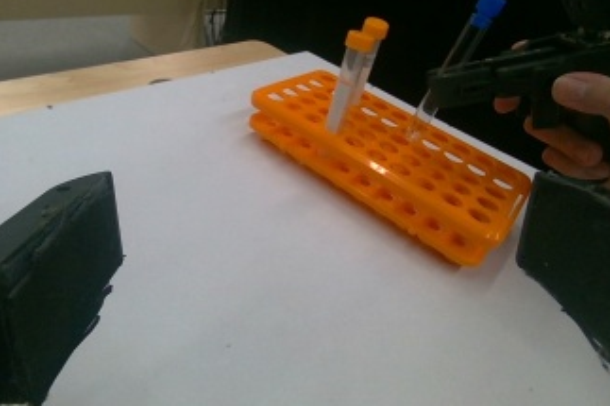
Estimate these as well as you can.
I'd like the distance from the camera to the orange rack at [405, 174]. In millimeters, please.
335 mm
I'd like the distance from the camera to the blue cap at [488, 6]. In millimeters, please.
287 mm
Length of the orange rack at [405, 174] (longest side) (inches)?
9.4 in
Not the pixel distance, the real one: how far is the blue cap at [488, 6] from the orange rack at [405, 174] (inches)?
5.3 in
